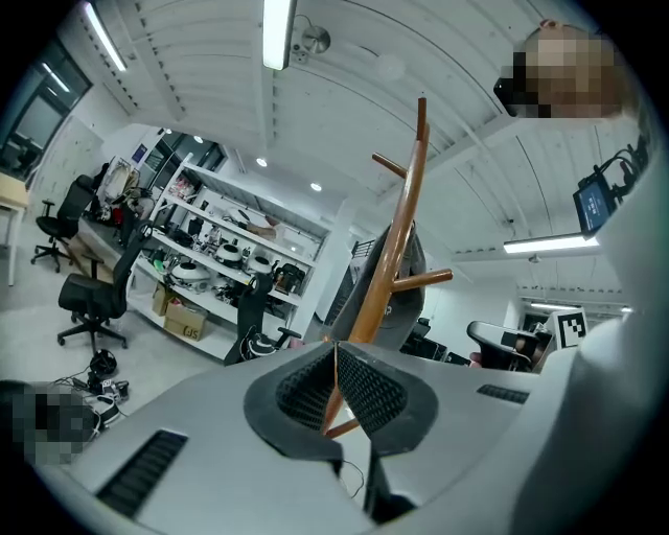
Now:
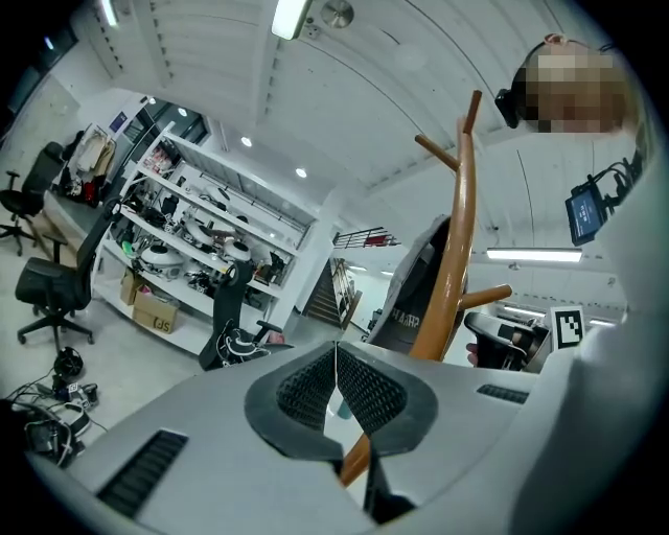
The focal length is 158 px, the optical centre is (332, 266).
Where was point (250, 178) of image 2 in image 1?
[265, 198]
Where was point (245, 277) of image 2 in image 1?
[265, 287]
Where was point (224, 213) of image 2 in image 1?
[245, 232]
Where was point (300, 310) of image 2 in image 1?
[322, 319]
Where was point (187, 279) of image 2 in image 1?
[215, 292]
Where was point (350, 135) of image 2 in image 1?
[354, 147]
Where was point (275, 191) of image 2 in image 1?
[289, 208]
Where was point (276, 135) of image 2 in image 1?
[286, 155]
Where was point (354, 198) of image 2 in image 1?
[366, 206]
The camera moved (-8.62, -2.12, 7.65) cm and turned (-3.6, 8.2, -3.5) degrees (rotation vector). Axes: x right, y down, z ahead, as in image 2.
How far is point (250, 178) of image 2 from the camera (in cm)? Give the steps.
In image 1: (265, 198)
Lens distortion: too large to triangulate
Depth by eye ≈ 126.9 cm
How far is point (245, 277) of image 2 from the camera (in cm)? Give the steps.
In image 1: (265, 287)
Lens distortion: too large to triangulate
Depth by eye ≈ 109.1 cm
